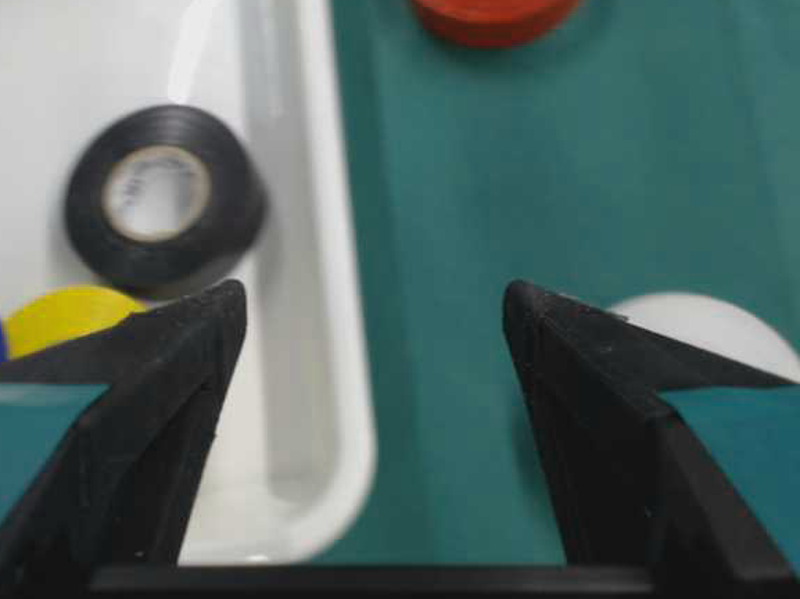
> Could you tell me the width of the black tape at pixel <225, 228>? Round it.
I'd say 7cm.
